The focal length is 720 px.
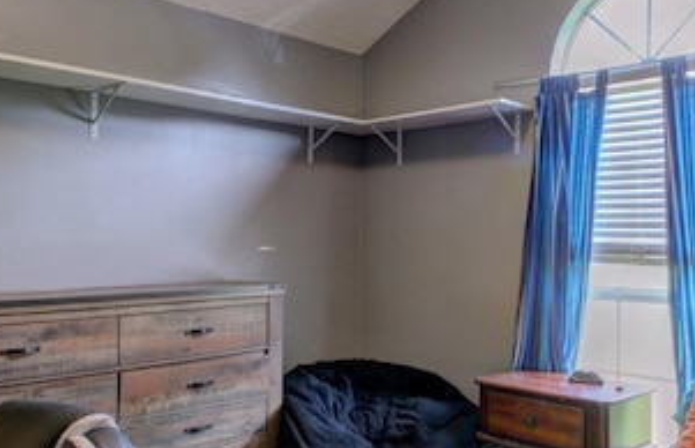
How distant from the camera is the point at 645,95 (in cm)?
311

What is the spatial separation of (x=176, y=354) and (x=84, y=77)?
1.15 meters

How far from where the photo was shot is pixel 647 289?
10.4 ft

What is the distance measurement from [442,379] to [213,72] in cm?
196

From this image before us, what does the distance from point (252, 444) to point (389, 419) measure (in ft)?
2.15

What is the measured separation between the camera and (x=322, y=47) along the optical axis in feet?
13.6

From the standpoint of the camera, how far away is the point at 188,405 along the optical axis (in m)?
3.03

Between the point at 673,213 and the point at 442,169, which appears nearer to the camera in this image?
the point at 673,213

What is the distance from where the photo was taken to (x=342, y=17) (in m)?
3.99

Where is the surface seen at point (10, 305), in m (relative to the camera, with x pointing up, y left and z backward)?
(-0.29, 1.16, -2.61)

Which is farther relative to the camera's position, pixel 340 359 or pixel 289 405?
pixel 340 359

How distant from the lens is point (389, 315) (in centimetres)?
416

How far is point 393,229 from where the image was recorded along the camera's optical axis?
4141 millimetres

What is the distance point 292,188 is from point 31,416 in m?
2.84

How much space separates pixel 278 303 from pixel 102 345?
81 centimetres

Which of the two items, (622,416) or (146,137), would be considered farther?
(146,137)

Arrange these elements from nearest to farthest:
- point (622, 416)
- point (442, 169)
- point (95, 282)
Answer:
point (622, 416) → point (95, 282) → point (442, 169)

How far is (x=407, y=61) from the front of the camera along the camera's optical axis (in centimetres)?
409

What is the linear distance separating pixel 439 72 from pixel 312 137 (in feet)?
2.58

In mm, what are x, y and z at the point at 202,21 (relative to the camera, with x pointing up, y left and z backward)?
(982, 697, -3627)

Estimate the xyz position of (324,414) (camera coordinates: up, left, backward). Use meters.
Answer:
(-0.89, 0.10, -3.37)

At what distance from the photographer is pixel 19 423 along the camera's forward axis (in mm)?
1239

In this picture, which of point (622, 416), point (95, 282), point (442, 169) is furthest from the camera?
point (442, 169)
